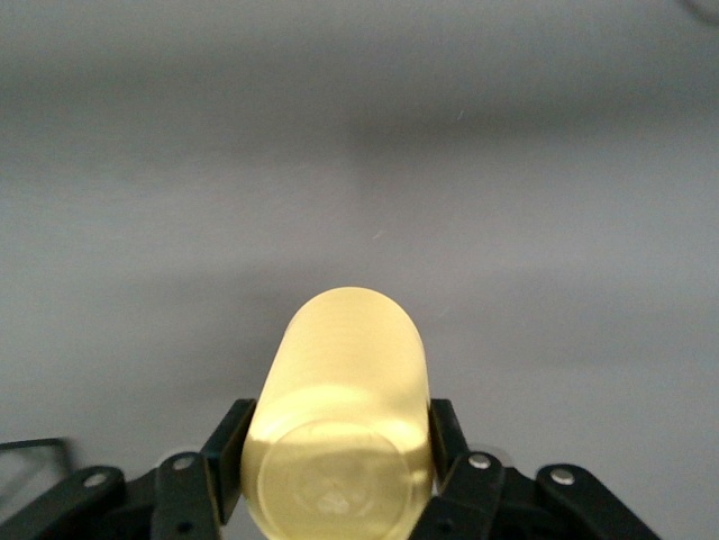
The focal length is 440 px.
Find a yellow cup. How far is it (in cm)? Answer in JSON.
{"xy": [338, 452], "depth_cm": 12.4}
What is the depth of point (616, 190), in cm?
34.1
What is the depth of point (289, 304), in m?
0.377
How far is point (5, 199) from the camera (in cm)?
37.5
